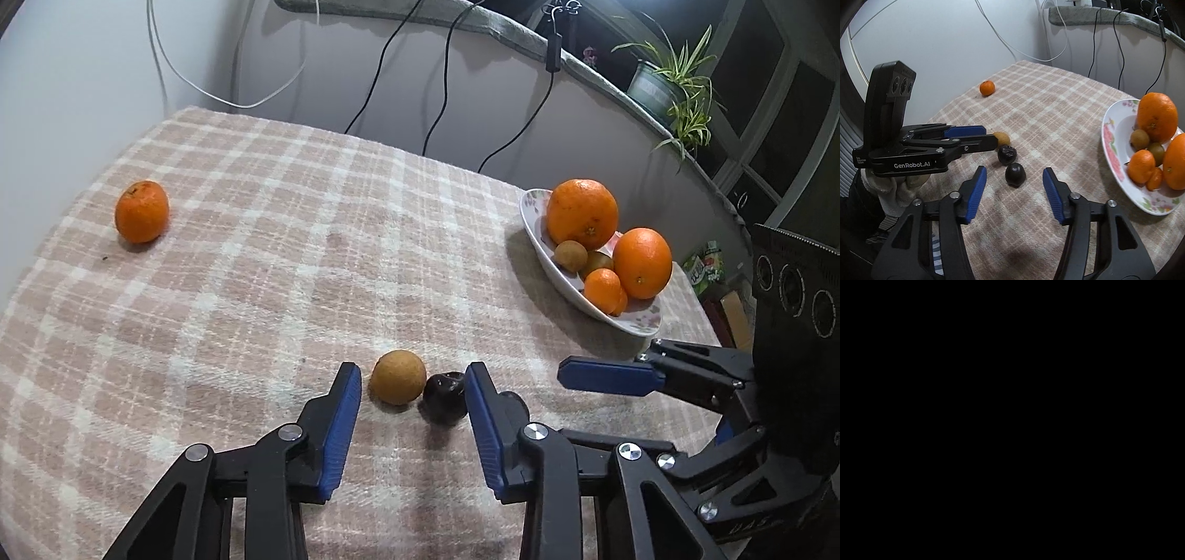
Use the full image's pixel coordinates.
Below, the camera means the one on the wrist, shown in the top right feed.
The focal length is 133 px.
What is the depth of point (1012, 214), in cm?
12.9
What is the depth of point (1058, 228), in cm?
10.7
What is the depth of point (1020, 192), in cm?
14.5
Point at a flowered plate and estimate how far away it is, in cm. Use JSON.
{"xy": [1112, 151], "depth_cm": 11.9}
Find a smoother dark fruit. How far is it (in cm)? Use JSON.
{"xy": [1015, 174], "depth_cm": 14.3}
